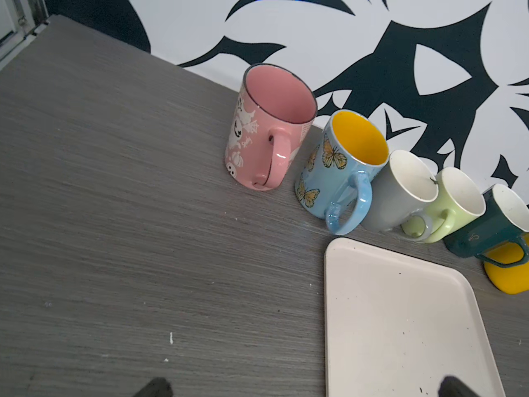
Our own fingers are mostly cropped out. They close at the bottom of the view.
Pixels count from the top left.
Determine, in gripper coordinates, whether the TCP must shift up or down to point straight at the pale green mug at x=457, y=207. down
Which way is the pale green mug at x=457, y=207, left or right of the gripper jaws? right
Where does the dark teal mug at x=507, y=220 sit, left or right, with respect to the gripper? right
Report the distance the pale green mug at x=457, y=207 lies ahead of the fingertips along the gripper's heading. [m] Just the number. 0.294
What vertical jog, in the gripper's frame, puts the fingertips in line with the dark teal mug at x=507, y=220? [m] 0.073 down
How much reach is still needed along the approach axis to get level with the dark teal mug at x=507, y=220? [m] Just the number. 0.307
